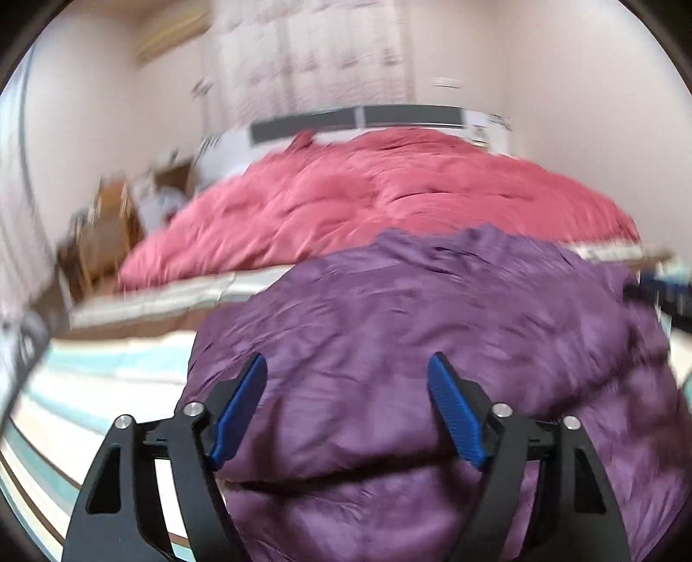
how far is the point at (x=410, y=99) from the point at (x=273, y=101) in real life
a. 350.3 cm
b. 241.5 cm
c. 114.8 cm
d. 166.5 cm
c.
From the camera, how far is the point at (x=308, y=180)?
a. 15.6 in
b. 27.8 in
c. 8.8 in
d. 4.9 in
b.
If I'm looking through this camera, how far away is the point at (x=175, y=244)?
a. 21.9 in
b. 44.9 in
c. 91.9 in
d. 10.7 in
a.
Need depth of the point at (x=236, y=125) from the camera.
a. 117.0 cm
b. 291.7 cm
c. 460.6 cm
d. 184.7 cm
d.
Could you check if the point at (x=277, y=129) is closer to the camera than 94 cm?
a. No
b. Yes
a.
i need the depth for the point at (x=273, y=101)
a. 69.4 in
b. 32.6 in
a.
